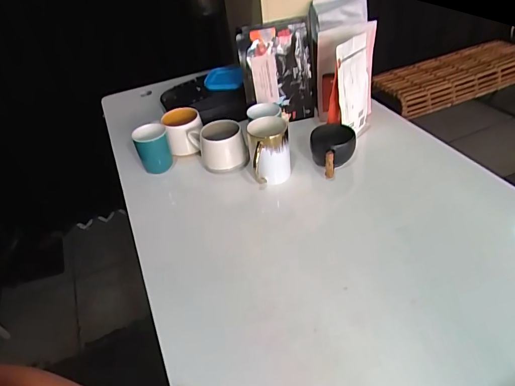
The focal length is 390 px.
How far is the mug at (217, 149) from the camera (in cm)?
75.2
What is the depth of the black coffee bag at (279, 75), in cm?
83.5
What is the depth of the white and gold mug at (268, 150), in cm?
69.5
